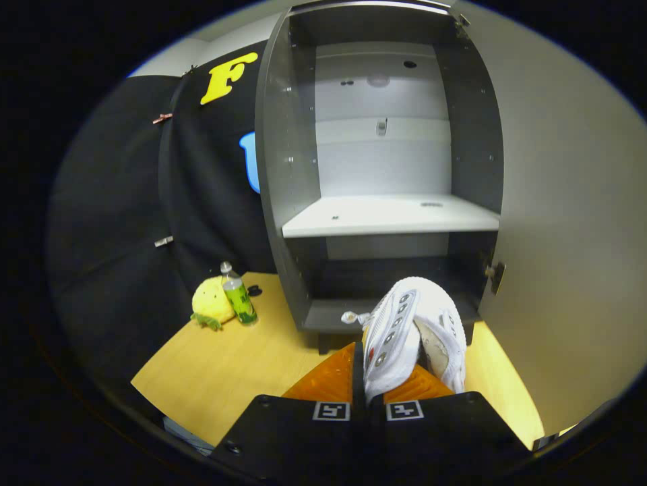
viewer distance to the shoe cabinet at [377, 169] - 0.500 meters.
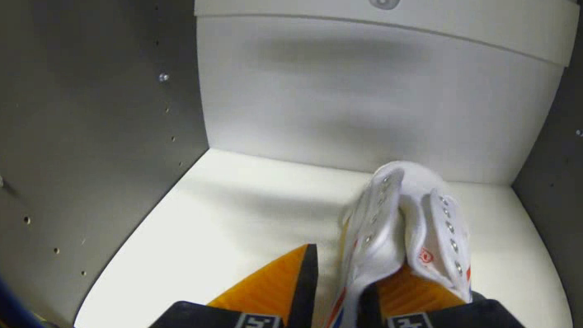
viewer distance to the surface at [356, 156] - 0.260 meters.
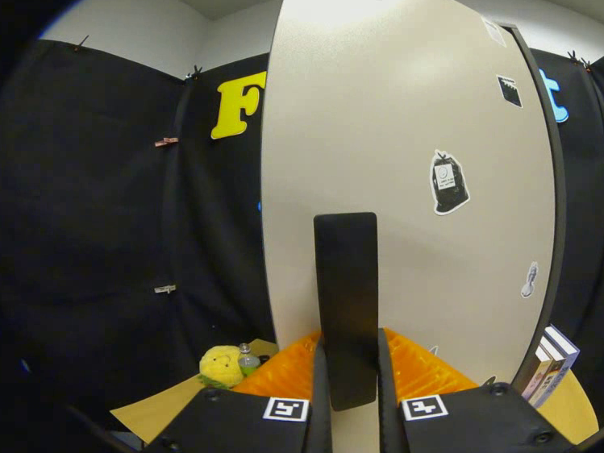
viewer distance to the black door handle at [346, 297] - 0.114 meters.
